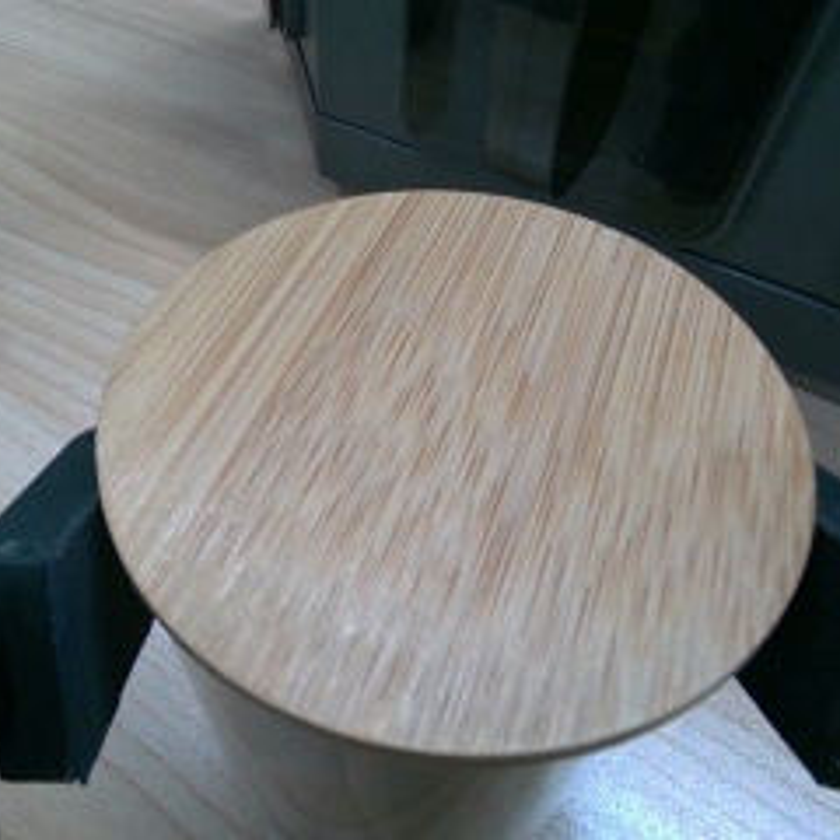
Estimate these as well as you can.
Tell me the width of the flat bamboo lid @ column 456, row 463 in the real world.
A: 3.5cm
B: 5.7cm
B
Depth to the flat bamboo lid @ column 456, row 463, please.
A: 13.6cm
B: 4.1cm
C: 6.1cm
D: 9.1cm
C
